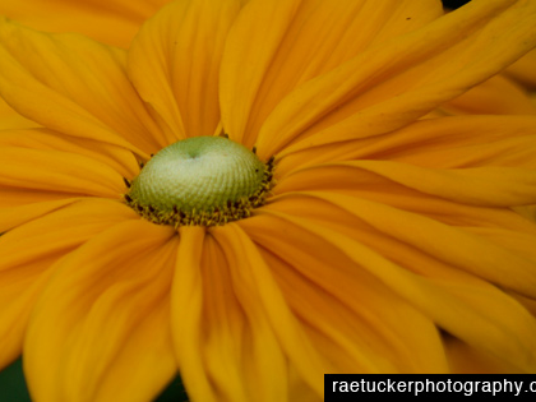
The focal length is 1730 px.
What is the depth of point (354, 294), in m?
0.214
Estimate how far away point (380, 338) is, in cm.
21.0
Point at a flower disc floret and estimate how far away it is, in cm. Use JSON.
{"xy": [201, 183], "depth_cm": 22.9}
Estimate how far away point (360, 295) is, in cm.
21.4
